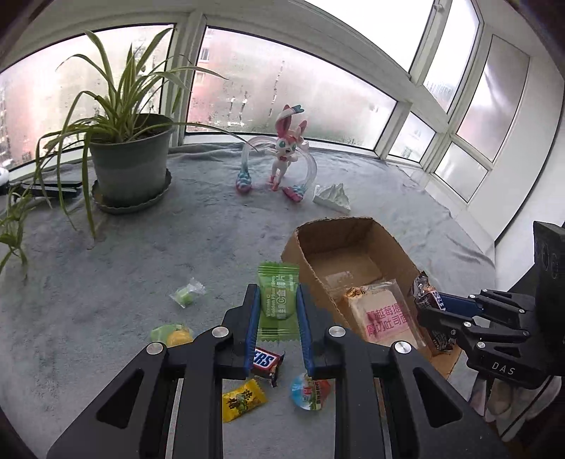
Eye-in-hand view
Q: Is it pixel column 128, row 192 or pixel column 132, row 264 that's closer to the camera?
A: pixel column 132, row 264
Q: camera-to-pixel column 210, row 177 minus camera-to-pixel column 409, row 340? Answer in centimetres. Roughly is fine. Leave out the unit.
A: 19
Q: What is the distance between the camera and pixel column 142, row 175? Answer in centimetres. Roughly is fine. Leave out the unit.
A: 26
Q: Quick one: depth of pixel column 311, row 123? Answer in centimetres. Roughly is fine. Leave out the unit.
A: 65
Q: Depth estimate for pixel column 248, row 144, please. Answer in centimetres. Roughly is fine. Leave out the unit.
A: 40
